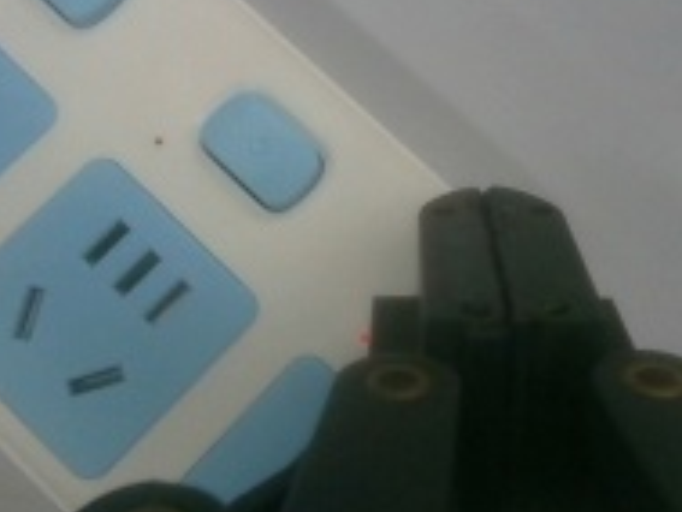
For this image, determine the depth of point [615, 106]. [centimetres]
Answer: 14.8
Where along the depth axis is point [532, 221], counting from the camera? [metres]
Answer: 0.094
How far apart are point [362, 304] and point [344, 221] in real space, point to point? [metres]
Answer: 0.012
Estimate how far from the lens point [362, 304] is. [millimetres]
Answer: 114
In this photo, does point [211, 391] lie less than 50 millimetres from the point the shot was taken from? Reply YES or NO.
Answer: NO
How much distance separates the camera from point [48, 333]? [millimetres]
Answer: 116
